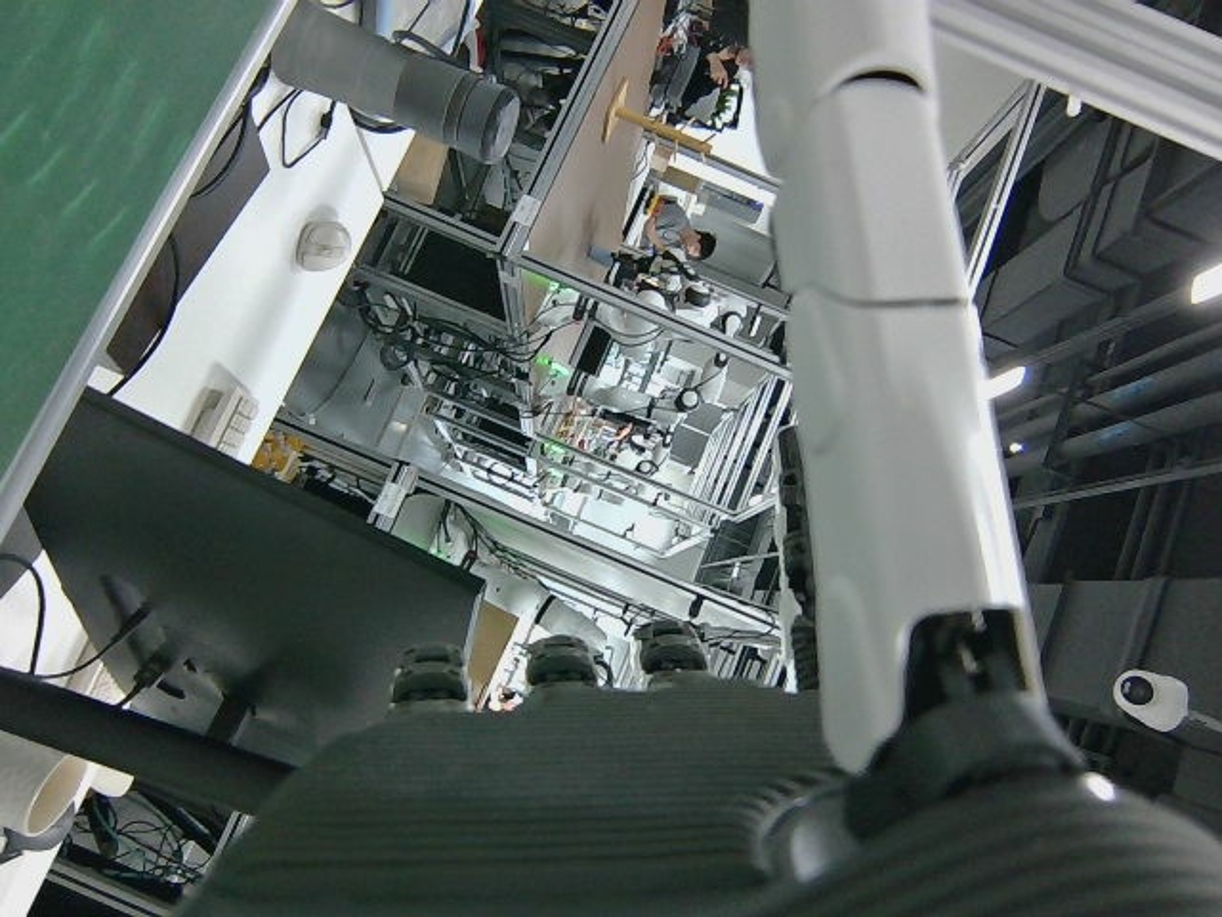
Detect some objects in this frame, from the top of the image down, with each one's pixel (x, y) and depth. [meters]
gray cylinder: [317, 50], 0.829 m
green board: [102, 102], 0.258 m
white computer mouse: [321, 245], 1.070 m
black monitor: [279, 614], 0.556 m

